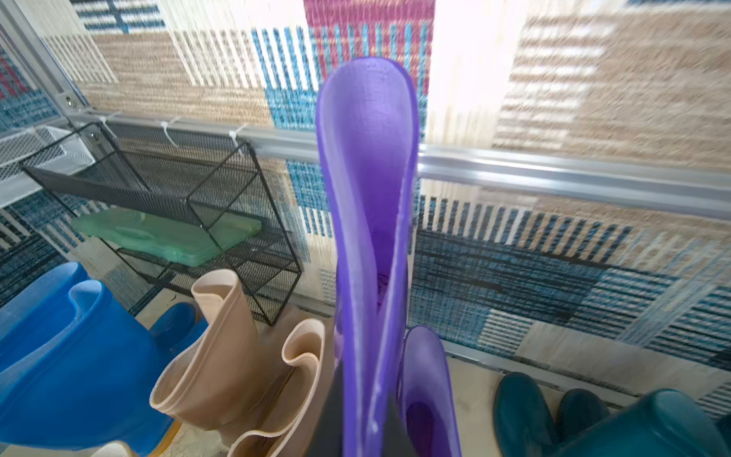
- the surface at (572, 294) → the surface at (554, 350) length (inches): 5.5
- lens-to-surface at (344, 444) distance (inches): 2.4
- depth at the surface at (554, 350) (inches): 19.4
